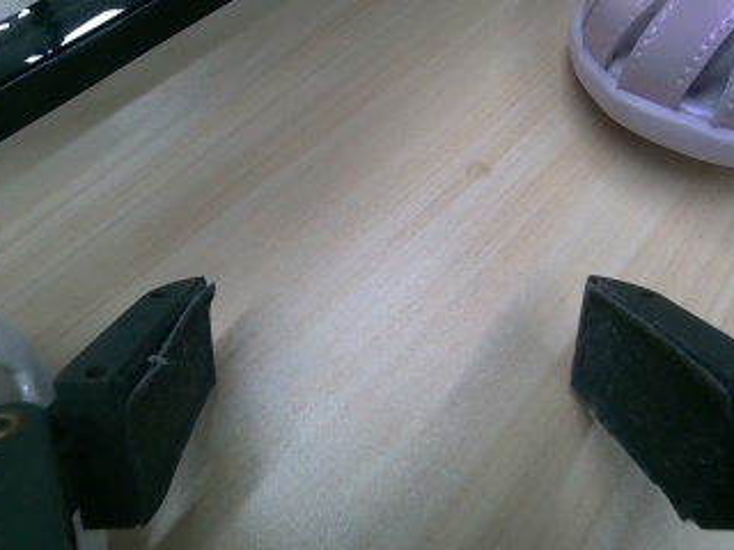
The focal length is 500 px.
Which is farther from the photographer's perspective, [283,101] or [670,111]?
[283,101]

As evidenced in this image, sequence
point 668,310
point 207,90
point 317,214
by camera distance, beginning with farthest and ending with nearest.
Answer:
1. point 207,90
2. point 317,214
3. point 668,310

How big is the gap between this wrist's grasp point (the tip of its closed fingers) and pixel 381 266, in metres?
0.01

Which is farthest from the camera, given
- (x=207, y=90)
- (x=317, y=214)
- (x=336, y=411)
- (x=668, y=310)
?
(x=207, y=90)

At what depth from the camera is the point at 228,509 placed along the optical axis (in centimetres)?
9.0

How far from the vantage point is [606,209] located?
0.413 ft

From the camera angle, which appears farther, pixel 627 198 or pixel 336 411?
pixel 627 198

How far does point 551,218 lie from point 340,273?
54mm

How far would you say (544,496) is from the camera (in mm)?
93

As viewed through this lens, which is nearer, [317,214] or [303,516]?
[303,516]

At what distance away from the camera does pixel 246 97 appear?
144 millimetres

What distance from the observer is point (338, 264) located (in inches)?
4.59

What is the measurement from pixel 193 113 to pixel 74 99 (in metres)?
0.04

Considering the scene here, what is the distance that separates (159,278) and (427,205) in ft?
0.22

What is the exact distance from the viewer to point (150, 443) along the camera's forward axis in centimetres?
6.4

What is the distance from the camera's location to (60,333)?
10.6 centimetres

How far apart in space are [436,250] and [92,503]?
85 millimetres

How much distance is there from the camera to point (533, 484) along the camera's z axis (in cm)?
9.4

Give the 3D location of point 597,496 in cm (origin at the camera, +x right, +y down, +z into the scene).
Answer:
(4.2, 4.1, 9.3)

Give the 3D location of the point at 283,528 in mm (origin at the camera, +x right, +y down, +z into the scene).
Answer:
(-15, 46, 89)

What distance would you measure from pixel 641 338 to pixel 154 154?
12.1 centimetres

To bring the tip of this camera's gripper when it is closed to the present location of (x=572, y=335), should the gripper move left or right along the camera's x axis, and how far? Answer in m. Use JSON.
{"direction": "right", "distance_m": 0.040}

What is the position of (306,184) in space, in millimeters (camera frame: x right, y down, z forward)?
(-16, -23, 128)

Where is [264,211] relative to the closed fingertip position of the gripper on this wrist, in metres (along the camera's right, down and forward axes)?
(-0.030, -0.023, 0.010)

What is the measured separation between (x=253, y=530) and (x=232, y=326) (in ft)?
0.13

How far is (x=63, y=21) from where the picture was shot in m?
0.14

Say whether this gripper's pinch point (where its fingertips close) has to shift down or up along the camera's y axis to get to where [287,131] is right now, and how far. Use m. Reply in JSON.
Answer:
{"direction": "up", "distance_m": 0.047}
